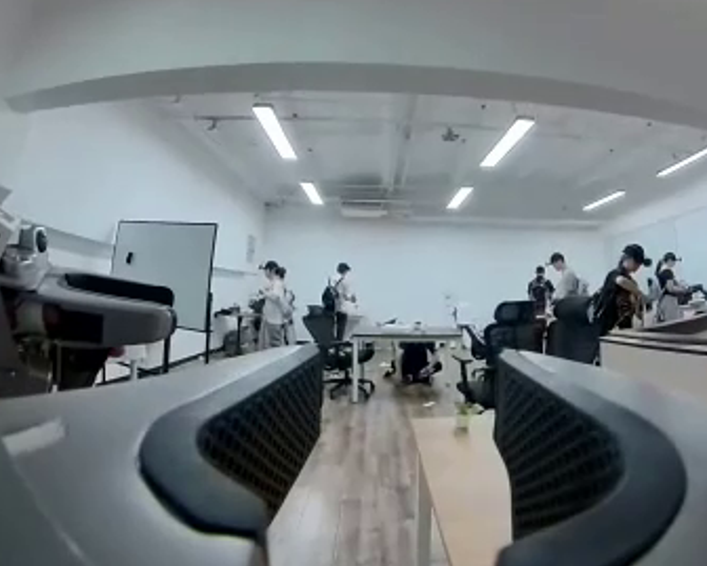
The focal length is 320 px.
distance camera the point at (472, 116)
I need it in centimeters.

Maybe 376.2 centimeters.

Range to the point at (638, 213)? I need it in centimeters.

It's 460.7 centimeters away.

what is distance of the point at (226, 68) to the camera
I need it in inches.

Its depth is about 46.2 inches.

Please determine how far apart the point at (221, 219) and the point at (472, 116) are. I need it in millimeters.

Just about 4333 millimeters.

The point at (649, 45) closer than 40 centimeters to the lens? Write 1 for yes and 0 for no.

0

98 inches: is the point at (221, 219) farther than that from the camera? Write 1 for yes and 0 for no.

1

